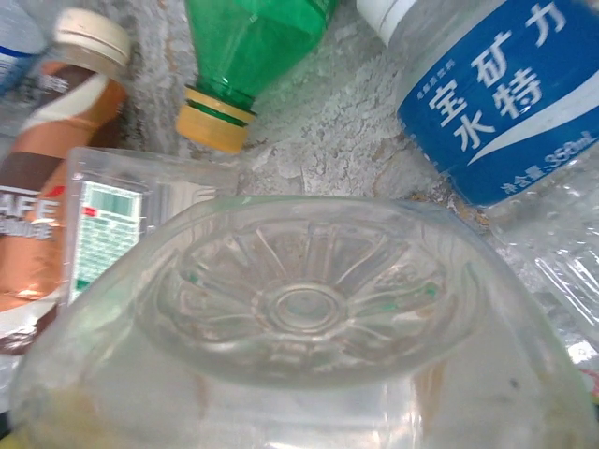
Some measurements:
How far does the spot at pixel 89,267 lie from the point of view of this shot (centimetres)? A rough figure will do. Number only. 14
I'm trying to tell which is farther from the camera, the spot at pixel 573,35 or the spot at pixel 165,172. spot at pixel 165,172
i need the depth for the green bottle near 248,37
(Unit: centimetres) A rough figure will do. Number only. 14
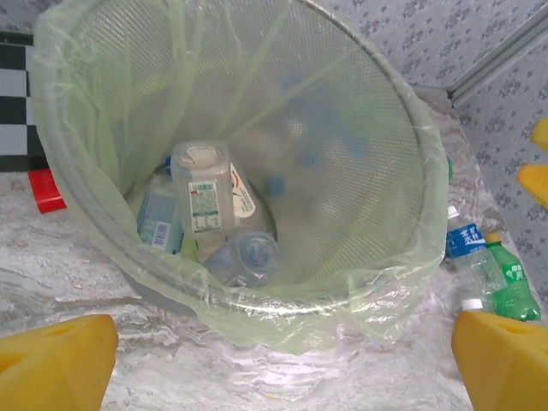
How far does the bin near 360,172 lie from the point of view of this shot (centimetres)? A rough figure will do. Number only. 33
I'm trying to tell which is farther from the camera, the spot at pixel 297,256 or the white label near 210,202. spot at pixel 297,256
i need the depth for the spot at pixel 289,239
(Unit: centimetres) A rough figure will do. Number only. 44
